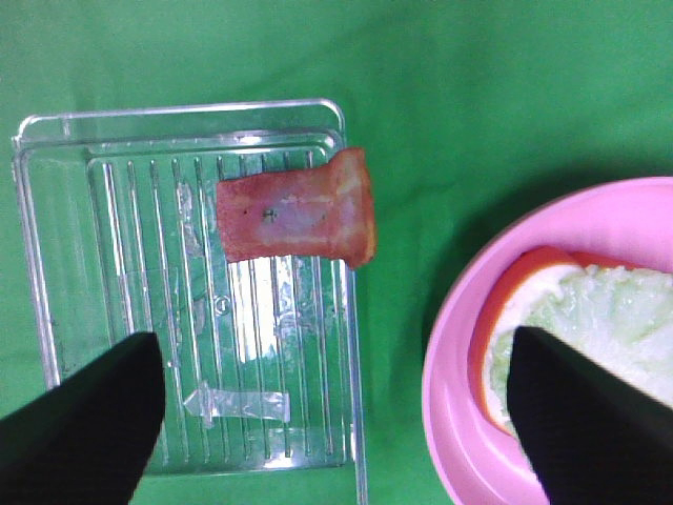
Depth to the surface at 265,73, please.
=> 25.1cm
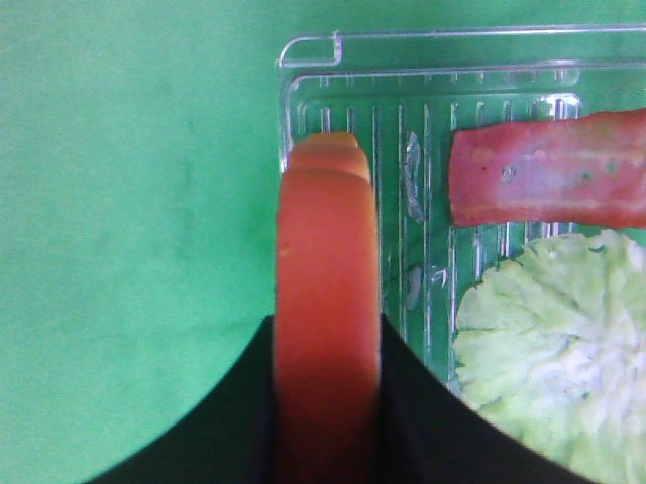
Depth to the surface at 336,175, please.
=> 9.1cm
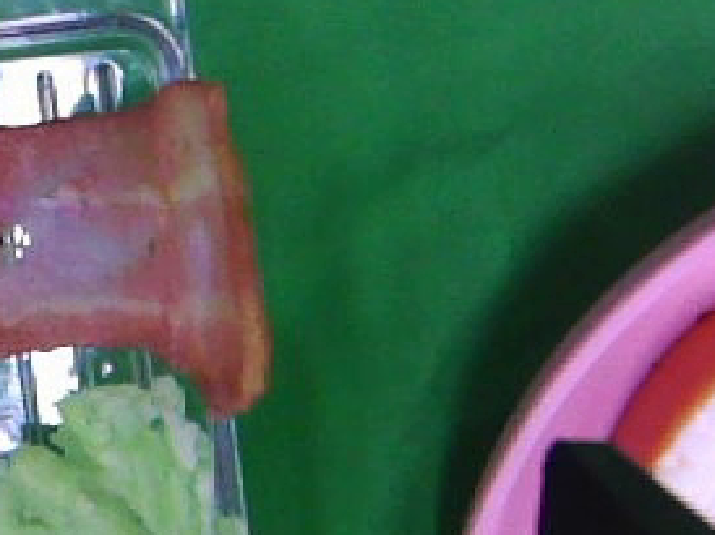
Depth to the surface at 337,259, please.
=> 24.1cm
